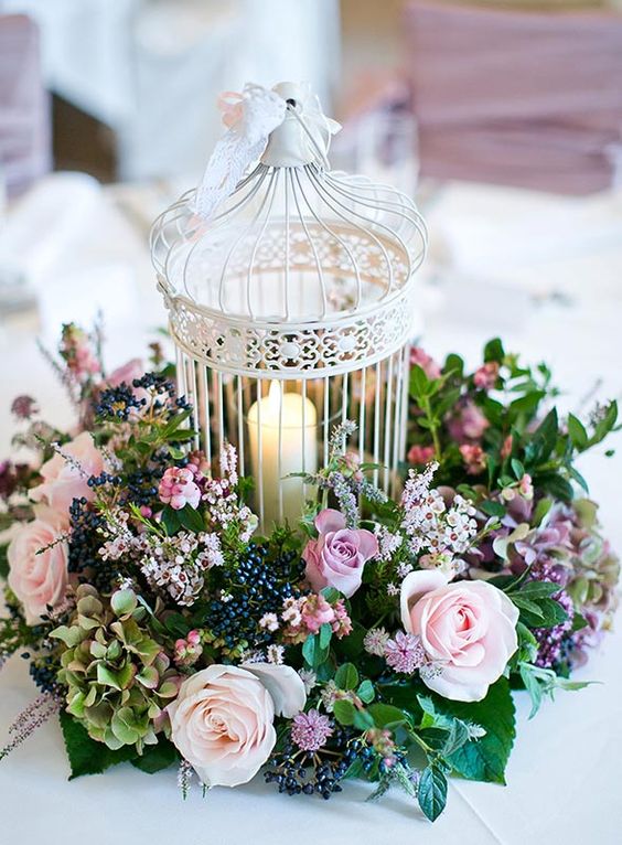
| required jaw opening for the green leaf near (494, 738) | 6 cm |
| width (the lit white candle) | 4 cm |
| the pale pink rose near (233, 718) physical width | 8 cm |
